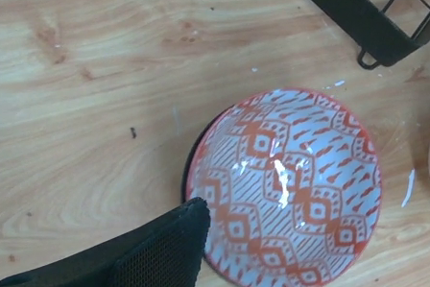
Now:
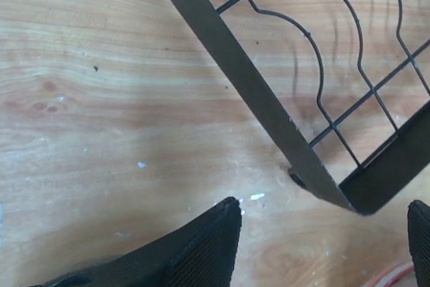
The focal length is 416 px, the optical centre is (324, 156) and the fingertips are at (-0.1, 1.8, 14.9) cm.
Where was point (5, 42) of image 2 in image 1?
[157, 2]
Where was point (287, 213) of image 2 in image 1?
[365, 94]
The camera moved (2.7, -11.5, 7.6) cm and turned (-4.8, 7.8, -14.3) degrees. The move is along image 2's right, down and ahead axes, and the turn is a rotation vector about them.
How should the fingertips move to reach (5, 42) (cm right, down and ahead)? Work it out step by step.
In image 1: (157, 2)
Lens distortion: small
With the camera's turn undone = (157, 2) rotated by (4.8, -7.8, 14.3) degrees = (133, -98)
Parallax in y = -98 − 42 = -140 px
Pixels from centre = -98 − 156 = -254 px
Depth = (focal length × move down − pixels from centre × move ahead) / parallax = (416 × (-11.5) − (-254) × 7.6) / (-140) = (-4784 − (-1930.4)) / (-140) = -2853.6 / (-140) = 20.4 cm
Right of the camera ≈ -15.9 cm
Down from the camera ≈ -5.7 cm
From the fingertips = (right, down, depth) − fingertips = (-15.9, -5.7, 20.4) − (-0.1, 1.8, 14.9) = (-15.8, -7.5, 5.5) cm
Between the fingers? no
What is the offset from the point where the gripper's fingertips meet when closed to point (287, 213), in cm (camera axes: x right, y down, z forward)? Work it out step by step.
In image 1: (365, 94)
Lens distortion: small
With the camera's turn undone = (365, 94) rotated by (4.8, -7.8, 14.3) degrees = (327, 64)
Parallax in y = 64 − 213 = -149 px
Pixels from centre = 64 − 156 = -92 px
Depth = (focal length × move down − pixels from centre × move ahead) / parallax = (416 × (-11.5) − (-92) × 7.6) / (-149) = (-4784 − (-699.2)) / (-149) = -4084.8 / (-149) = 27.4 cm
Right of the camera = (x − centre x) × depth / focal length = (287 − 324) × 27.4 / 416 = -2.4 cm
Down from the camera = (y − centre y) × depth / focal length = (213 − 156) × 27.4 / 416 = 3.8 cm
From the fingertips = (right, down, depth) − fingertips = (-2.4, 3.8, 27.4) − (-0.1, 1.8, 14.9) = (-2.3, 2.0, 12.5) cm
Between the fingers? no
